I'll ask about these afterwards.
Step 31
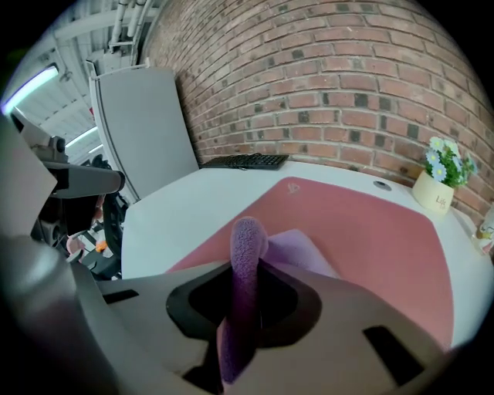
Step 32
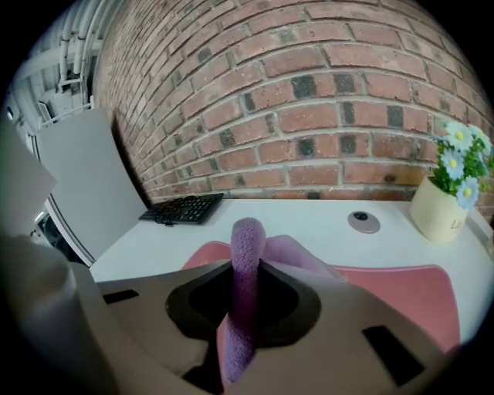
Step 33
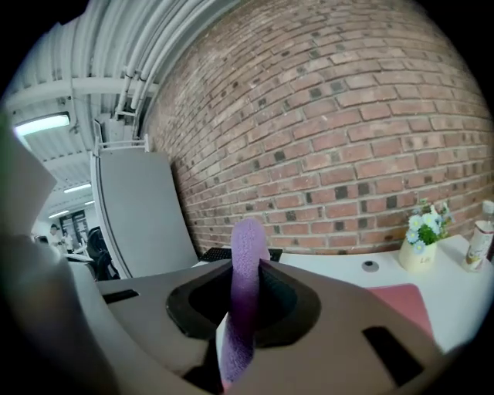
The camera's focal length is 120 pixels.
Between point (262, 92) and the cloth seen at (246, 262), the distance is 57.0 centimeters.
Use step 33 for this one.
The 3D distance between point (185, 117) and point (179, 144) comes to 20.2 centimeters.
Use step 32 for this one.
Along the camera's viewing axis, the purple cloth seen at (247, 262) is 8.7 centimeters out.
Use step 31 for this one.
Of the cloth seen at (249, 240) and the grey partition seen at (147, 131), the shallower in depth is the cloth.
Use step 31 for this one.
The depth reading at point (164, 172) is 67.2 centimeters.
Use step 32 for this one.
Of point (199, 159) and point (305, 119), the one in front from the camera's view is point (305, 119).
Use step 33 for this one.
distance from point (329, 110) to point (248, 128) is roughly 31.4 centimeters
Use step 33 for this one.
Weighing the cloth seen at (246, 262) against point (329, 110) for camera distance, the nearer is the cloth seen at (246, 262).
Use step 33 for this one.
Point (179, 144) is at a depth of 75.7 centimeters.
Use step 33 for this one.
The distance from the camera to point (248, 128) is 44.7 centimeters.
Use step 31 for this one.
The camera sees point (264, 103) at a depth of 38.6 centimeters.
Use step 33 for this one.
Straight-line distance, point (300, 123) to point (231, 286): 47.2 centimeters.
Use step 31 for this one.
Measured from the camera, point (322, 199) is 21.3 centimeters away.
